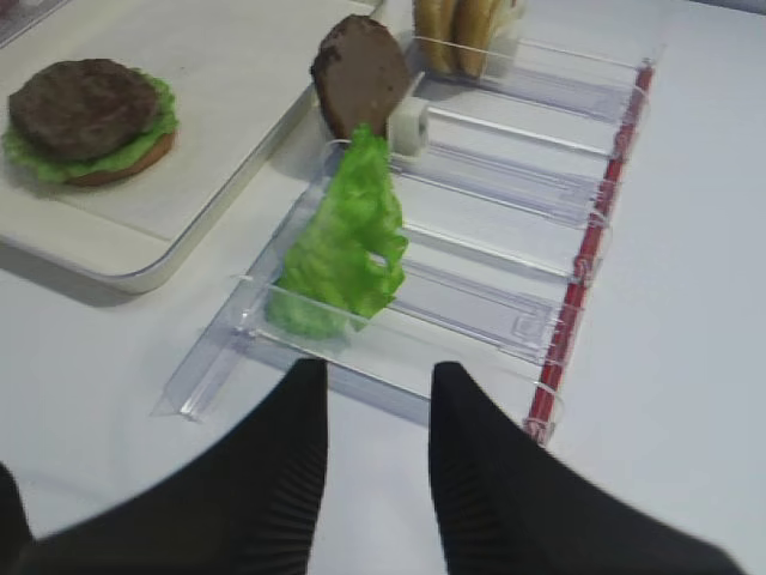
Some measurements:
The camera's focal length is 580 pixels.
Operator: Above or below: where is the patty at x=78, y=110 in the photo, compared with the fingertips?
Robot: Above
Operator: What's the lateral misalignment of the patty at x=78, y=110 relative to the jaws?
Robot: Left by 199 mm
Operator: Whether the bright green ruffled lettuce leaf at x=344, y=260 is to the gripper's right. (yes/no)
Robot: No
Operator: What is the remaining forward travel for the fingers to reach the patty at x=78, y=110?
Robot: 294 mm
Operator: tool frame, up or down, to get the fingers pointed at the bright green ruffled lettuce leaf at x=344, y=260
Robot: Down
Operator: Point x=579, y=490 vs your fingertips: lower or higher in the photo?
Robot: Lower
